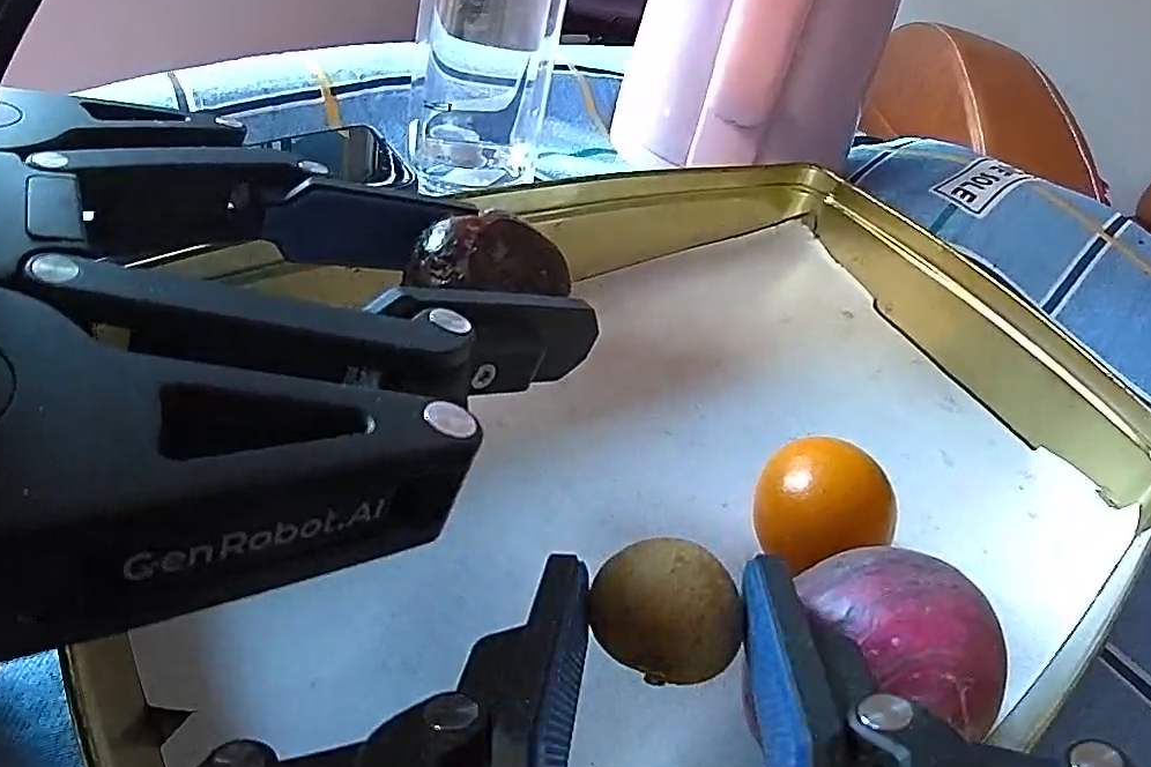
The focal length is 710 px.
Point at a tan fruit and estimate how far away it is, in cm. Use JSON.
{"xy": [663, 612], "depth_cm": 10.8}
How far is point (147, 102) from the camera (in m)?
0.268
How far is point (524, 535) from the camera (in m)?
0.167
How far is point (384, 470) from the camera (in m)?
0.074
